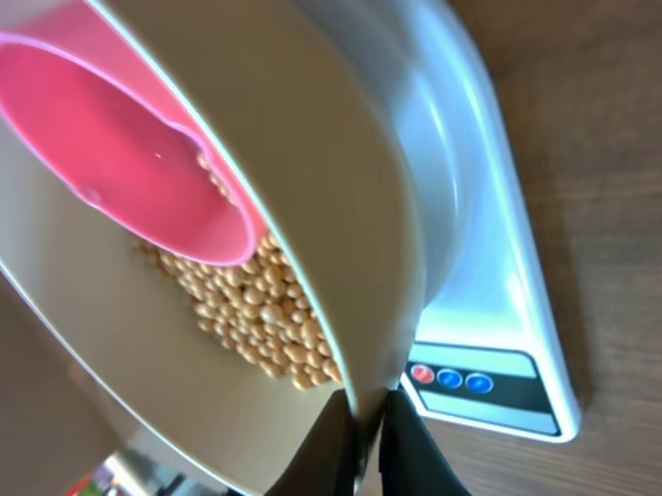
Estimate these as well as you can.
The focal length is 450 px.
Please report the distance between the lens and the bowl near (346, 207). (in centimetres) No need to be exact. In this image, the depth of the bowl near (346, 207) is roughly 8 cm.
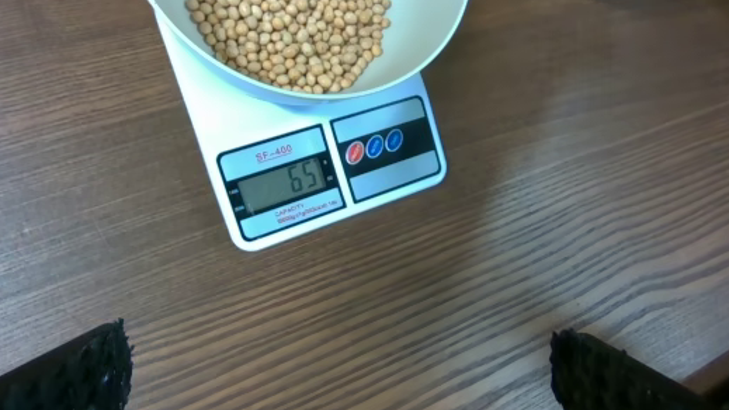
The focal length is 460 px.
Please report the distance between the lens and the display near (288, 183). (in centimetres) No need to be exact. In this image, the depth of the display near (288, 183) is roughly 28 cm.
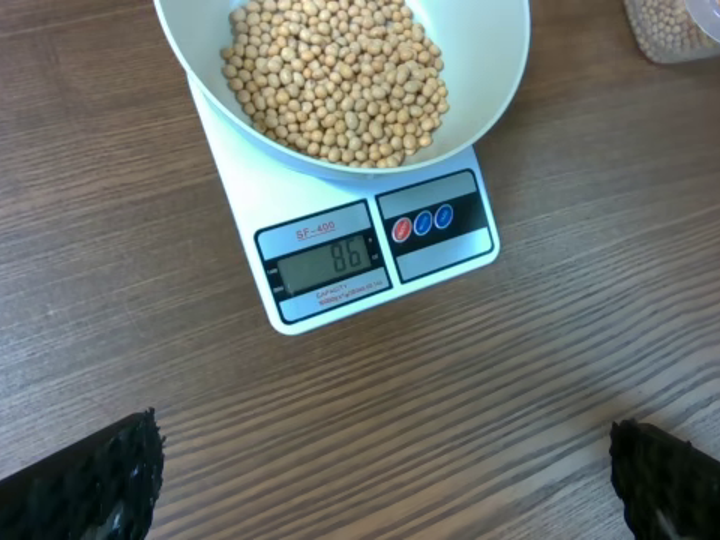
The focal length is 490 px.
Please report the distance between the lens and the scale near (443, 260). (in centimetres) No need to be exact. In this image, the depth of the scale near (443, 260) is roughly 30 cm.
